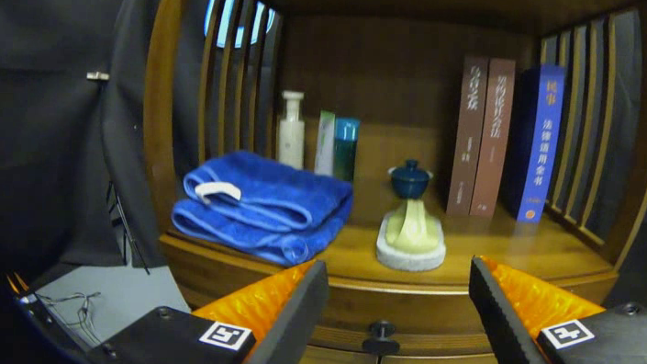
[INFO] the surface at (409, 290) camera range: 10.0 in
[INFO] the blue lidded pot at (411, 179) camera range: 18.0 in
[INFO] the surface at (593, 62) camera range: 10.1 in
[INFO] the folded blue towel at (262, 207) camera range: 12.6 in
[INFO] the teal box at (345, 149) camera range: 18.5 in
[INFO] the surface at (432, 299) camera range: 9.7 in
